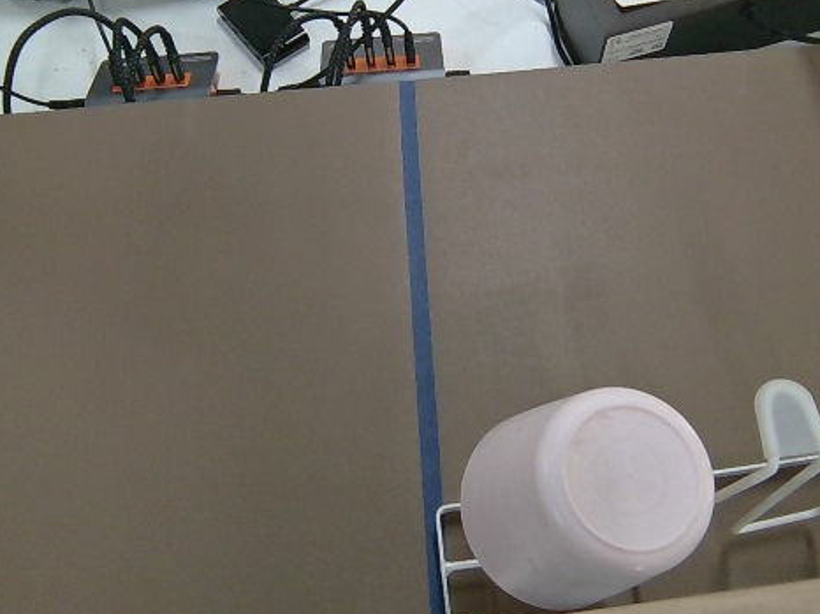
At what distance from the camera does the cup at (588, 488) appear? 24.7 centimetres
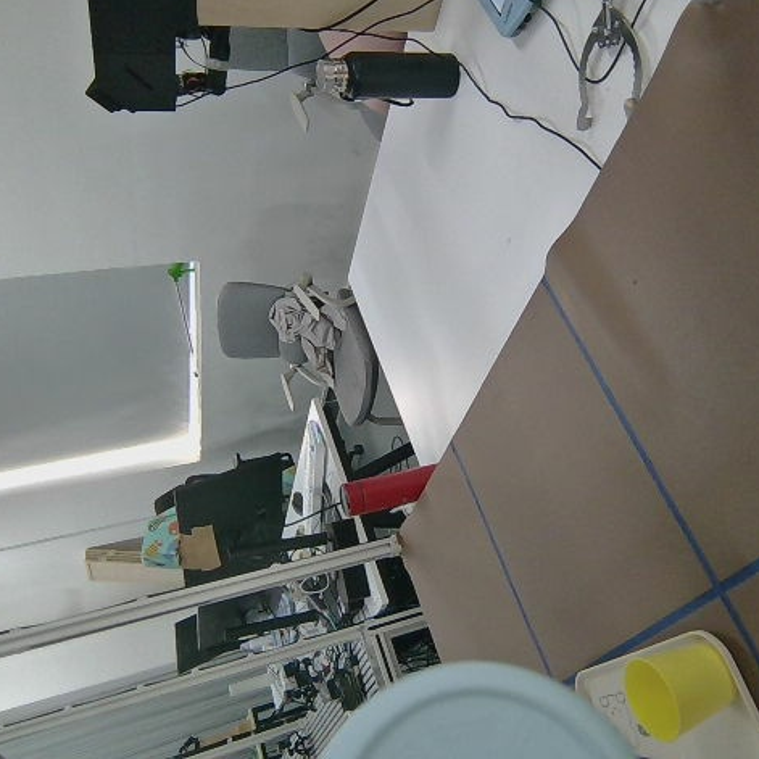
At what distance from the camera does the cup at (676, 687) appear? 66.3 centimetres
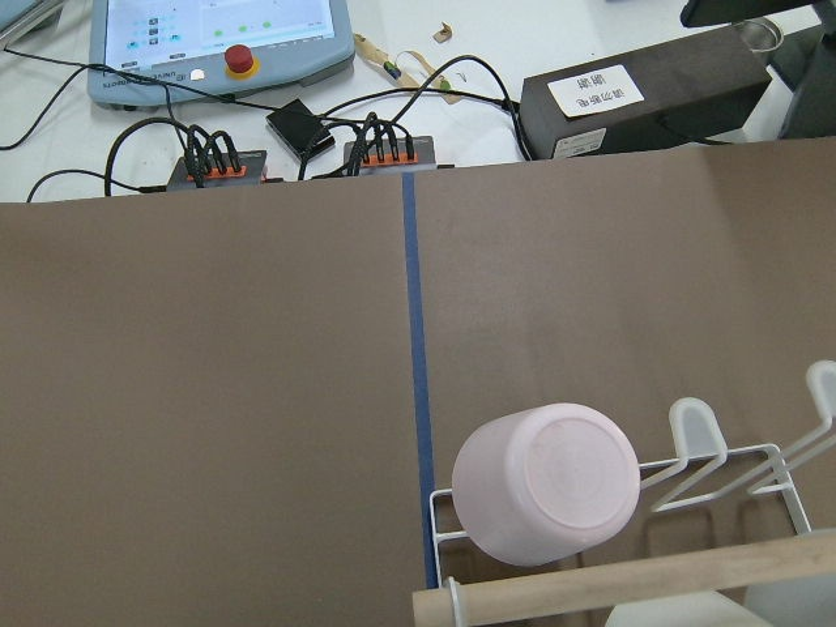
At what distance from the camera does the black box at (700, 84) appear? 58.1 centimetres
